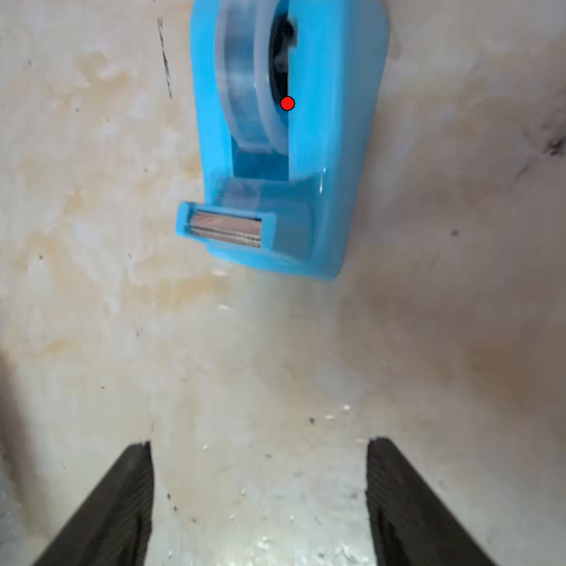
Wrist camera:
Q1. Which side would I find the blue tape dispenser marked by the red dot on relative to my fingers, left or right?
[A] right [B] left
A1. A

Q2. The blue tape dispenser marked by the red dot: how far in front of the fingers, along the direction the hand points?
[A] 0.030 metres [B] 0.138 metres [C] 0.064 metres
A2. C

